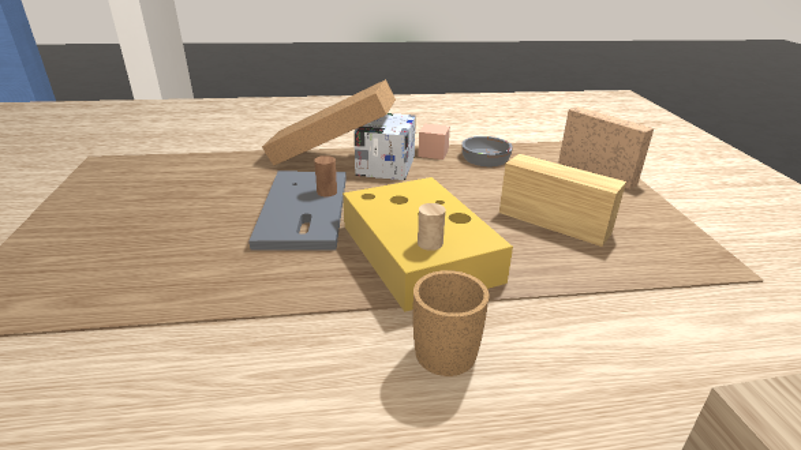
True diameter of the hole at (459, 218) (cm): 2
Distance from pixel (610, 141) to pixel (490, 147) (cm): 15
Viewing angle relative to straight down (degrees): 60
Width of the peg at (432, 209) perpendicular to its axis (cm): 2
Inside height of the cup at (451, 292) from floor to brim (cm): 5
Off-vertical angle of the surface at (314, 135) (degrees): 0
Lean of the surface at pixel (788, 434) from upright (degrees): 90
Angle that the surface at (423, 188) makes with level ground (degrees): 0
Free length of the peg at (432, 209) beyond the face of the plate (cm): 3
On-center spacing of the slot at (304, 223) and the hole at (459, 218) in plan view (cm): 14
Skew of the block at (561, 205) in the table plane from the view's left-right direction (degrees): 36
